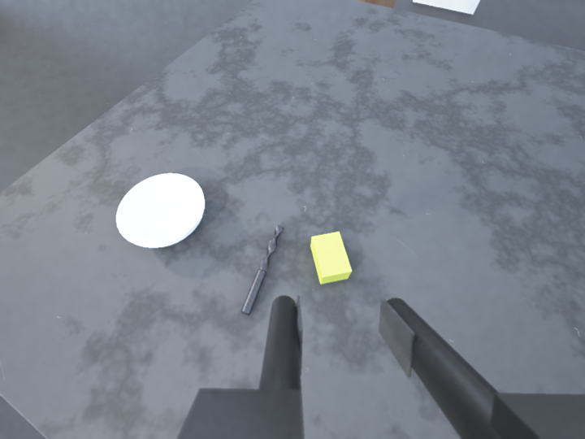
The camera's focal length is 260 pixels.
* **forward end effector travel left to the bowl at [161, 210]:** 17 centimeters
* **Vertical gripper aim correction toward the bowl at [161, 210] (wrist cam):** up
* **left or right from the gripper to the drill bit at [261, 274]:** left
* **L/R offset from the jaws to the spot at [464, 157]:** 19 centimeters to the right
* **fingertip offset to the spot at [119, 385]:** 16 centimeters to the left, 10 centimeters down, 8 centimeters forward
* **fingertip distance (the block at [330, 258]):** 11 centimeters
